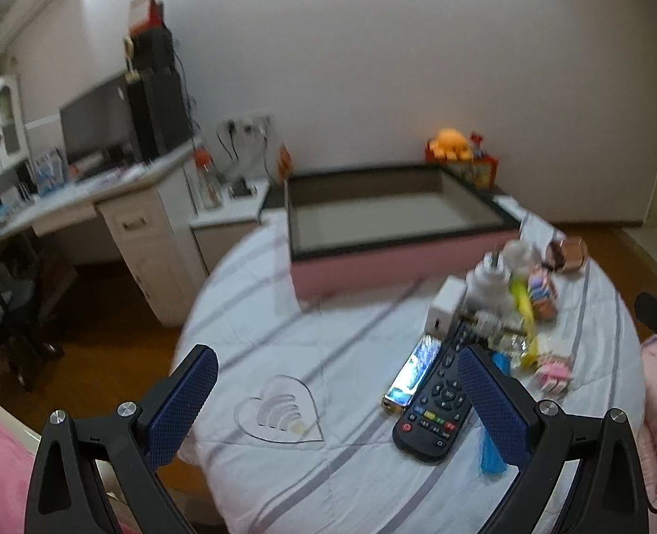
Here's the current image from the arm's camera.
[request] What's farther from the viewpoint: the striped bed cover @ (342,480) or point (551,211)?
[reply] Point (551,211).
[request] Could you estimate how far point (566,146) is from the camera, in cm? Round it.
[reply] About 124 cm.
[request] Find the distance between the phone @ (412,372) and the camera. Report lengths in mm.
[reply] About 200 mm.
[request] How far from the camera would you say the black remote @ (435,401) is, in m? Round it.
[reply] About 0.18 m.
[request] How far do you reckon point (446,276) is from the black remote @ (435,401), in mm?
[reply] About 159 mm.
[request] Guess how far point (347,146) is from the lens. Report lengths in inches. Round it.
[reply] About 51 in.
